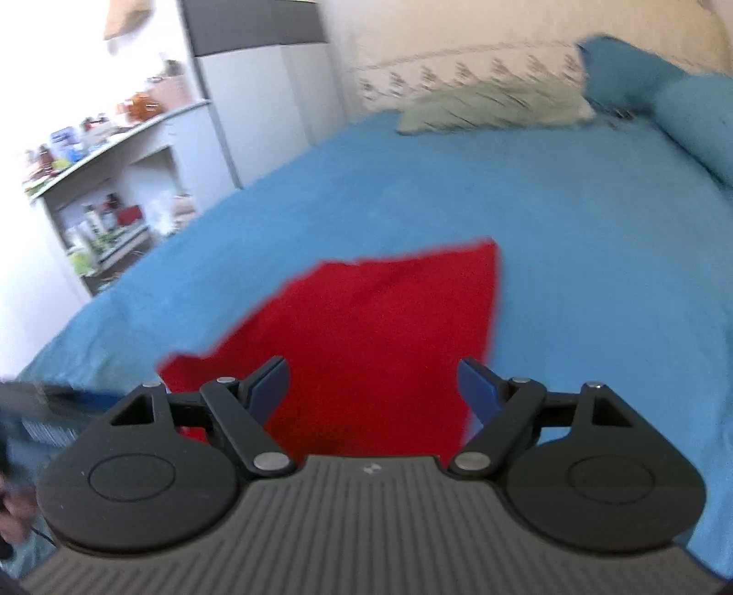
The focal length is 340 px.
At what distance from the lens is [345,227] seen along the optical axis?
1.552ft

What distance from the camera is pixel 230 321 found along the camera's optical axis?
0.333 meters

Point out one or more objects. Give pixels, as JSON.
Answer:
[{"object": "cloth", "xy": [366, 347]}]

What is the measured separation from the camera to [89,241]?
0.884 meters

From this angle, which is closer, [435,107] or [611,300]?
[611,300]

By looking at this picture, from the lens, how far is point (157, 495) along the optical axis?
0.143ft

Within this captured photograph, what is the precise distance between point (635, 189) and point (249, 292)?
0.549m

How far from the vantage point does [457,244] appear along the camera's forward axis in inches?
14.39

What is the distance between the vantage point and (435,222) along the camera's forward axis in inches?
16.70

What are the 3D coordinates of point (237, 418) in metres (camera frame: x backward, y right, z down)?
(-0.071, -0.031, 0.031)

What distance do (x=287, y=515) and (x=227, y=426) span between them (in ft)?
0.094

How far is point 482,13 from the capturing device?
37.85 inches

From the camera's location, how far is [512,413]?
73 mm

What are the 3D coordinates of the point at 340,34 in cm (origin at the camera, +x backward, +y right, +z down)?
(-135.2, -15.3, -126.5)

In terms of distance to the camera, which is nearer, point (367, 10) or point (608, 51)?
point (608, 51)

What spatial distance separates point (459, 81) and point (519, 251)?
1164 mm

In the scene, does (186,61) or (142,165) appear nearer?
(186,61)

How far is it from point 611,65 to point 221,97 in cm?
135.0
